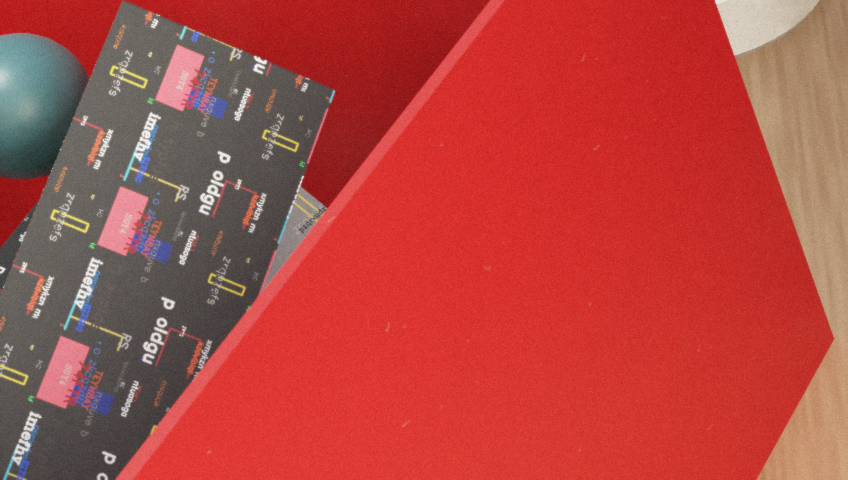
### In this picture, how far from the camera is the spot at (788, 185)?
Approx. 90.4 cm

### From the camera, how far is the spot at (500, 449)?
Approx. 65.7 cm

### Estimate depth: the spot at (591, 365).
Approx. 69.4 cm

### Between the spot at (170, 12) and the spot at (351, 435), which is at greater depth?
The spot at (170, 12)

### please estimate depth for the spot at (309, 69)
Approx. 86.0 cm

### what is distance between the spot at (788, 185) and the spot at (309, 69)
Approx. 19.6 cm

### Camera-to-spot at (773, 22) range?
Approx. 97.7 cm

